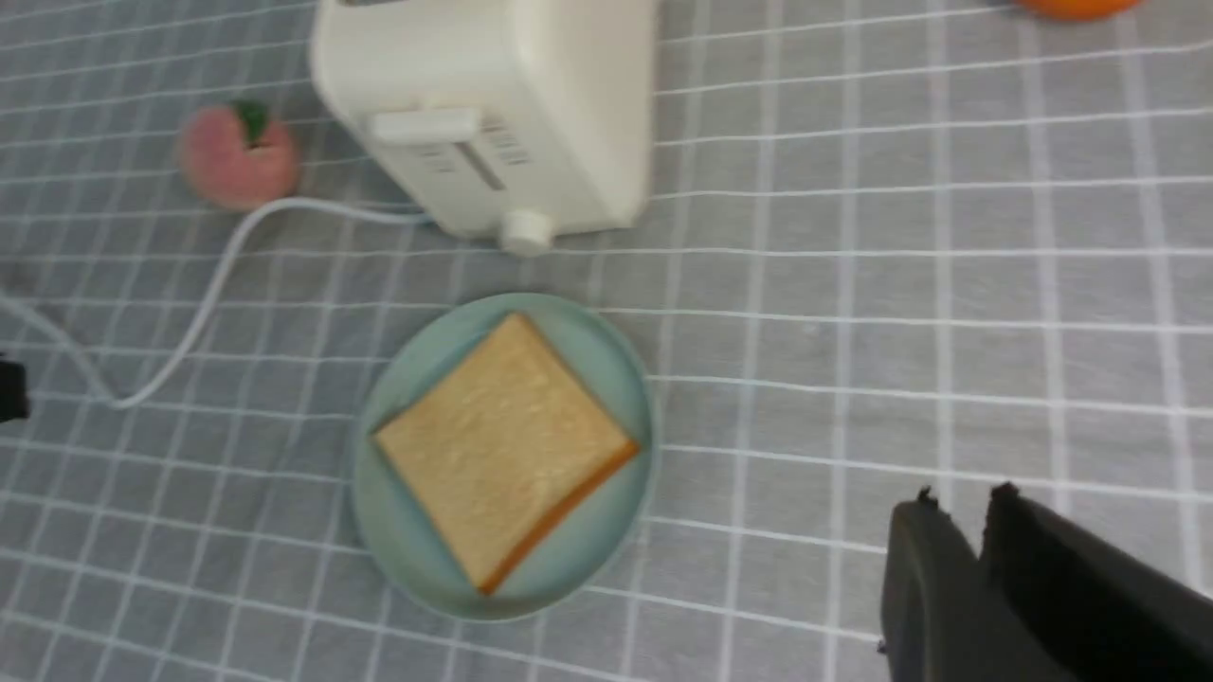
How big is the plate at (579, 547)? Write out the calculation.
Physical size ≈ 18.5 cm
Opposite edges: (428, 606), (579, 306)
Size in the image = √((579 − 428)² + (606 − 306)²) = 336 px
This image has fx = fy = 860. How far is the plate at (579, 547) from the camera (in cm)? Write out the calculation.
Depth = focal length × physical size / size in the image = 860 × 18.5 / 336 = 47.4 cm
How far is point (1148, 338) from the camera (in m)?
0.41
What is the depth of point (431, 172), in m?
0.47
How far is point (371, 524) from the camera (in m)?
0.49
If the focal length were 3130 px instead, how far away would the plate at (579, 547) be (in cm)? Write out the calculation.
Depth = focal length × physical size / size in the image = 3130 × 18.5 / 336 = 172.3 cm
